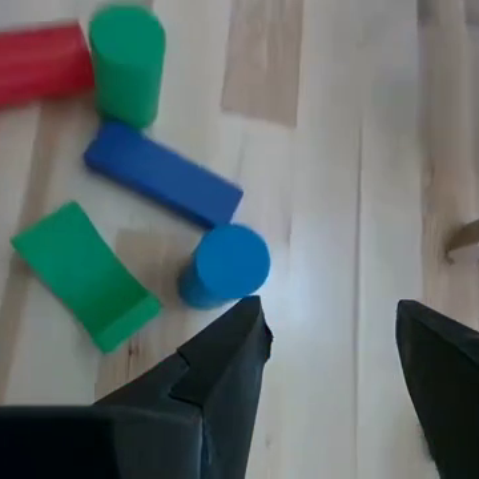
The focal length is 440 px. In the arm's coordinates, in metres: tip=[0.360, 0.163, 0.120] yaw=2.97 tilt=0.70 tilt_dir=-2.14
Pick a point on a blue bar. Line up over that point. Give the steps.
Blue bar: at (162, 174)
Spot straight below the gripper: (240, 339)
Offset right in the picture ≈ -0.045 m
Offset up in the picture ≈ 0.076 m
Picture right, in the arm's axes = (cos(yaw), sin(yaw)) = (cos(2.97), sin(2.97)) = (-0.985, 0.171)
Picture up, in the arm's axes = (-sin(yaw), cos(yaw)) = (-0.171, -0.985)
Move = offset right × picture right + offset up × picture up = -0.045 × (-0.985, 0.171) + 0.076 × (-0.171, -0.985) = (0.031, -0.083) m
New position = tip + move = (0.360, 0.163) + (0.031, -0.083) = (0.391, 0.080) m
Distance to move = √(0.031² + (-0.083)²) = 0.089 m
Lined up before the move (within 0.02 m)? 0.089 ≥ 0.02, so no
